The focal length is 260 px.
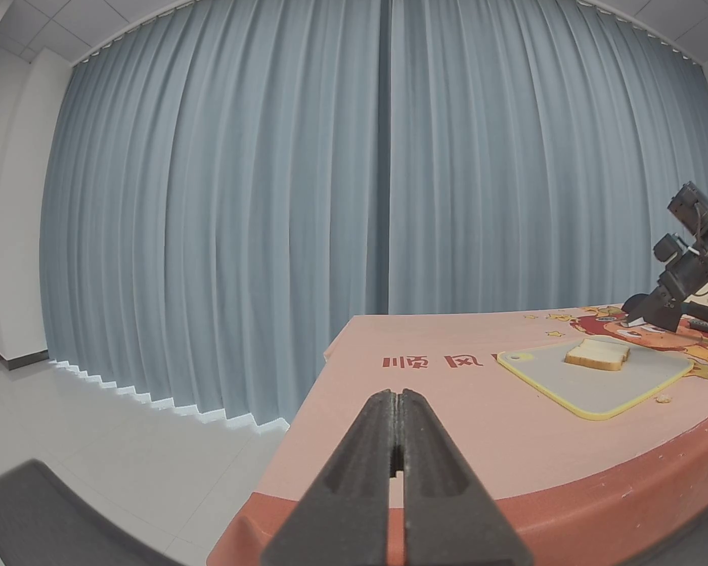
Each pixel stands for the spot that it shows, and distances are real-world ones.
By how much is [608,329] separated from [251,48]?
2049mm

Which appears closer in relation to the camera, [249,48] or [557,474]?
[557,474]

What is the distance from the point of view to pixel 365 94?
43.47 inches

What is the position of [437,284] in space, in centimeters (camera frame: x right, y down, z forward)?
(37.5, 0.9, 114.9)

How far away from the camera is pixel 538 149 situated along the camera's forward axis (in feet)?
3.378

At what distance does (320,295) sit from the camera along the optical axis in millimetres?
1220

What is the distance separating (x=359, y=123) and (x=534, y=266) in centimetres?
109.6

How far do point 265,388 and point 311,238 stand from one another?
2.676 ft

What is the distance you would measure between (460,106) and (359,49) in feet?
2.074

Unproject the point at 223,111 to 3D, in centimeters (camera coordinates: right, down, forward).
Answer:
(-73.8, -91.2, 120.3)

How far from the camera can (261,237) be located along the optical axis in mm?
1271

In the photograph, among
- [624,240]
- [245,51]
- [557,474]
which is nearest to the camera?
[557,474]

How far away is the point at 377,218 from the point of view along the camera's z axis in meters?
1.162

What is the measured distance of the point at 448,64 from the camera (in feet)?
3.445

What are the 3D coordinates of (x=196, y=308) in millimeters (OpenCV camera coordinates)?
(-852, 146, 1335)

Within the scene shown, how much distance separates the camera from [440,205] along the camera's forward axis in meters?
1.113

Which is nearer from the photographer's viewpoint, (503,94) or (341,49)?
(503,94)

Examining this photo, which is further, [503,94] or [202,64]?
[202,64]

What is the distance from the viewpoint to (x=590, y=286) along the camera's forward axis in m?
1.067

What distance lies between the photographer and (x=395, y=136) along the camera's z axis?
3.588 feet

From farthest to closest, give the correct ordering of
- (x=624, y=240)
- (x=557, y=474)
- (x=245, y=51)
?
(x=245, y=51) > (x=624, y=240) > (x=557, y=474)

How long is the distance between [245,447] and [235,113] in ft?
5.650

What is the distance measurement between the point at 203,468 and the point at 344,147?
162.6 cm
